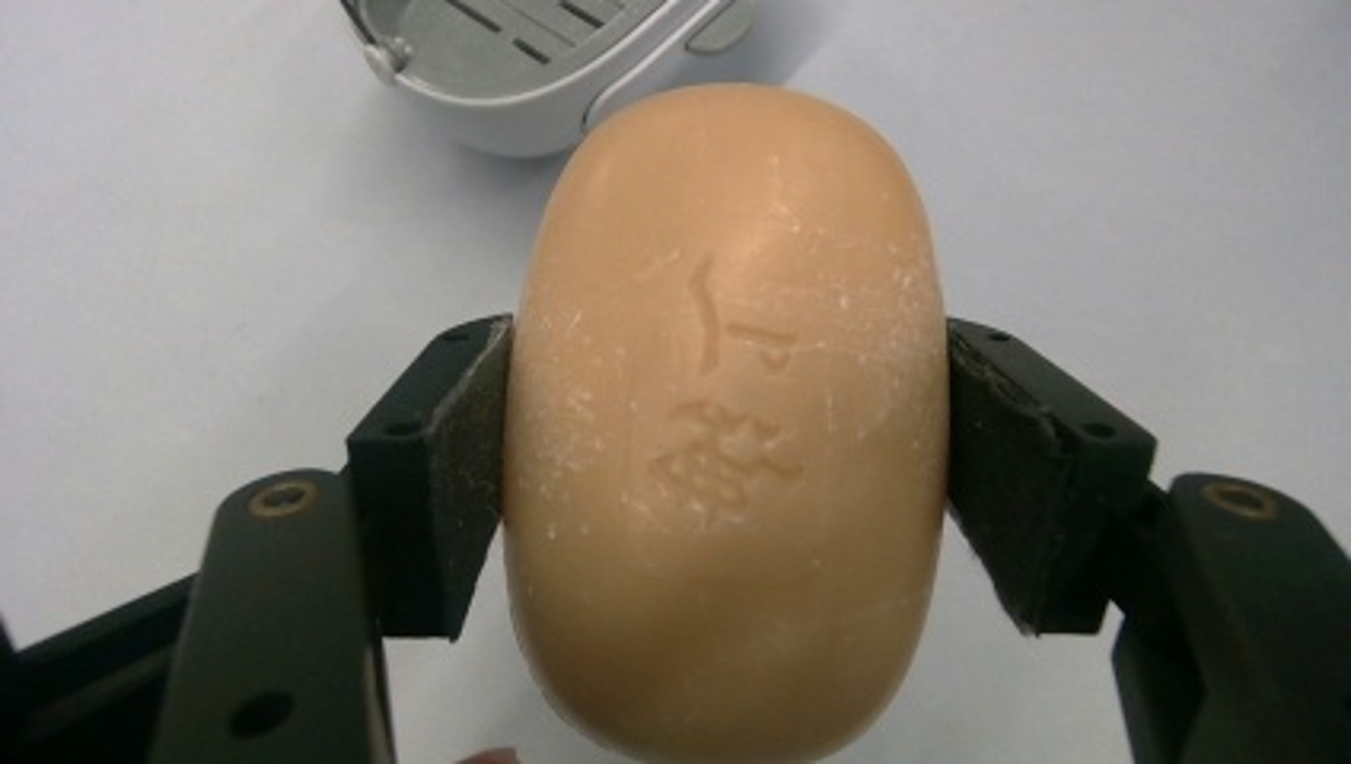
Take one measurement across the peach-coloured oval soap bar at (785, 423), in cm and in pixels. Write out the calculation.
Physical size ≈ 5.8 cm
Opposite edges: (508, 423), (944, 423)
Apparent size = 944 - 508 = 436 px
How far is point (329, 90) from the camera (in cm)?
21.3
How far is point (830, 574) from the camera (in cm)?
7.9
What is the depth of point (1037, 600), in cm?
7.8
